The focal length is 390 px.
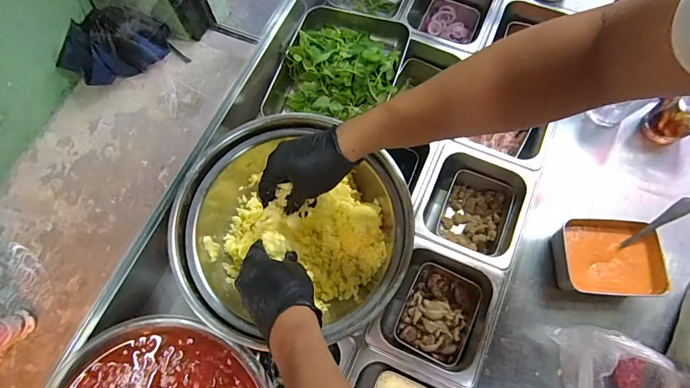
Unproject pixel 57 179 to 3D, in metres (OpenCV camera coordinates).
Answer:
(-1.103, -0.056, 1.488)

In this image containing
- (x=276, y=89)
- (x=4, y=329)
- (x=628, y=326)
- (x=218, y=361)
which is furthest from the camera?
(x=4, y=329)

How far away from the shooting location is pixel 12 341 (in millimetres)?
1258

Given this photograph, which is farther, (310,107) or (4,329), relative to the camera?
(4,329)

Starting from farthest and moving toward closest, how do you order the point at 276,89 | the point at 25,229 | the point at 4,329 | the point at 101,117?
the point at 101,117 > the point at 25,229 > the point at 4,329 > the point at 276,89

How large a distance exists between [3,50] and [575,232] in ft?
5.899

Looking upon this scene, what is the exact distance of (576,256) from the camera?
1.841 ft

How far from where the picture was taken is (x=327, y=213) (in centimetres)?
54.1

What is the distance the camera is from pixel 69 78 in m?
1.556

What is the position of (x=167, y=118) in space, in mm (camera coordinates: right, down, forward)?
(-725, -310, 1587)

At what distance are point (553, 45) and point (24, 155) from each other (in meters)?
1.846

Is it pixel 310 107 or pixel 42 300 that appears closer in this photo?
pixel 310 107

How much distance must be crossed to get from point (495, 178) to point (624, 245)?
0.208 m

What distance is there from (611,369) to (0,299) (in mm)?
1733

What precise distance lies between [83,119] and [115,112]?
4.89 inches

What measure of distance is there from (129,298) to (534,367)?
652 millimetres

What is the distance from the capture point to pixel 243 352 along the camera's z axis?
0.455 m

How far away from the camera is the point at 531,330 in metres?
0.554

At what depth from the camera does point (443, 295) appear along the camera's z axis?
63.8 centimetres

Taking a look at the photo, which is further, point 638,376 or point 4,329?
point 4,329

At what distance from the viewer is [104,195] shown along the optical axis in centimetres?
147.5

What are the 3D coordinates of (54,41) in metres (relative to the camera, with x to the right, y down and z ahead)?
(-1.102, -0.579, 1.474)

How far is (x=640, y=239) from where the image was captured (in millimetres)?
551
